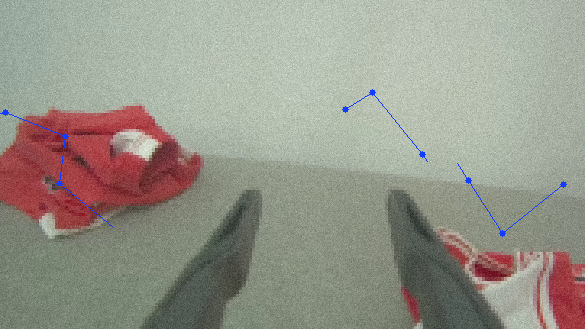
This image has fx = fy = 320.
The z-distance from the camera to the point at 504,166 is 68cm.
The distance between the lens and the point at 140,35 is 53cm.
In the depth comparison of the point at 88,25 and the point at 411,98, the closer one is the point at 88,25.
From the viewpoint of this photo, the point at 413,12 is 55cm away.
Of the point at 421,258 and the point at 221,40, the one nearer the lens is the point at 421,258.
